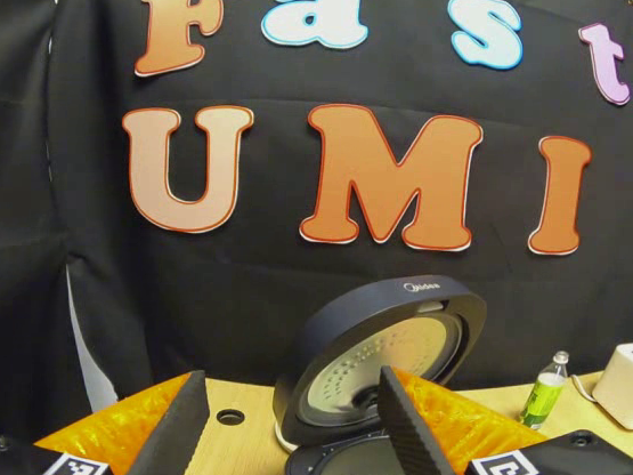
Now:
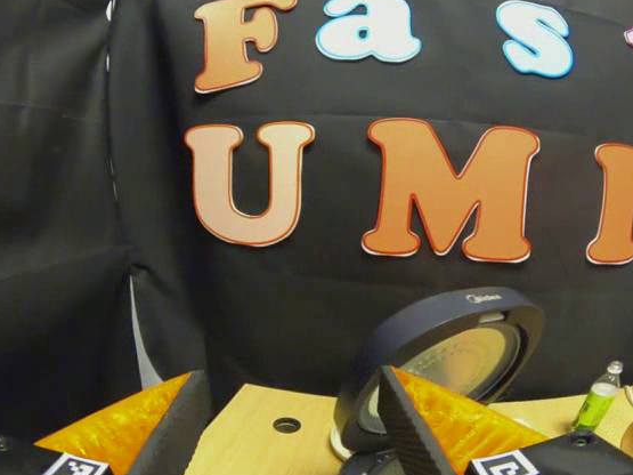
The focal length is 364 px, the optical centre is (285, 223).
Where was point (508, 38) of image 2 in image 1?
[457, 29]
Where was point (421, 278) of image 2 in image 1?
[358, 265]
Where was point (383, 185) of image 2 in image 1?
[322, 171]
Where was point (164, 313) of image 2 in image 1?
[102, 303]
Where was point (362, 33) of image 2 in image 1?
[308, 19]
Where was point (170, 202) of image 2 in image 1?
[106, 188]
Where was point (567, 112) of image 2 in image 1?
[513, 104]
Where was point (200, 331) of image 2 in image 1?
[138, 321]
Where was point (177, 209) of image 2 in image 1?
[113, 195]
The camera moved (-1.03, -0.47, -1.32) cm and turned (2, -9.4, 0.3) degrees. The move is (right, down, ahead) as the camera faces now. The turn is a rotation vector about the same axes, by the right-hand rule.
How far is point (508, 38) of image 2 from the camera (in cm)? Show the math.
Match in image 1: (457, 29)
Lens distortion: too large to triangulate
Depth by eye ≈ 59.8 cm
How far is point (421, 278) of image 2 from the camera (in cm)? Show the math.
Match in image 1: (358, 265)
Lens distortion: too large to triangulate
Depth by eye ≈ 73.4 cm
